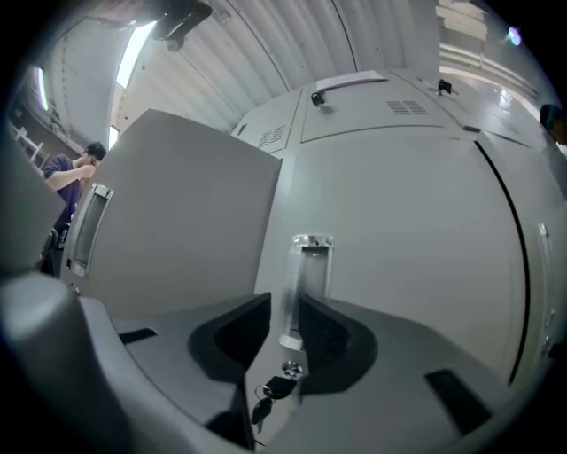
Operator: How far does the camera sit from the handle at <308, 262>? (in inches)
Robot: 5.0 inches
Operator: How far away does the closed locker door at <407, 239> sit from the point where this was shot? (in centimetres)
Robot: 9.3 centimetres
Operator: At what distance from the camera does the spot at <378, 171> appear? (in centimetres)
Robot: 12.9 centimetres
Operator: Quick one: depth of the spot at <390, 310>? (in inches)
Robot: 3.1 inches
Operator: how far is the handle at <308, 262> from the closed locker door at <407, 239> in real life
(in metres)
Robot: 0.095 metres
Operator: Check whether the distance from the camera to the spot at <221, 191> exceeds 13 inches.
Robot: no
